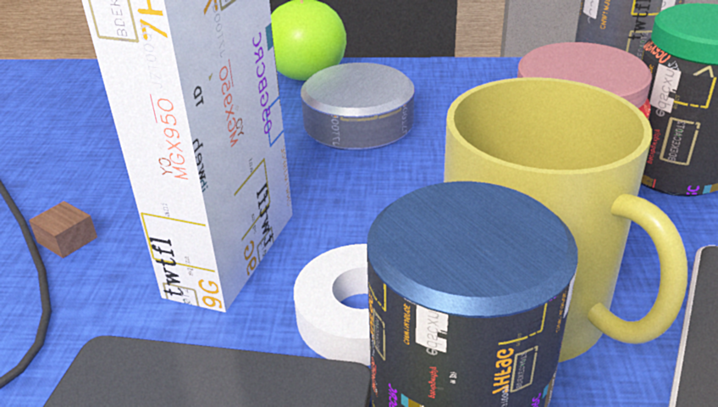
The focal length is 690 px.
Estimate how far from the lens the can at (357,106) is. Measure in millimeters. 486 mm
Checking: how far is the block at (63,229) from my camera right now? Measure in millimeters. 407 mm
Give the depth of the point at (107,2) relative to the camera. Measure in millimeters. 282 mm
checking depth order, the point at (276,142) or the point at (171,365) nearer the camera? the point at (171,365)
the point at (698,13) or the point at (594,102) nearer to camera the point at (594,102)
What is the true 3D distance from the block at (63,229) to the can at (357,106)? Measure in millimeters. 208 mm
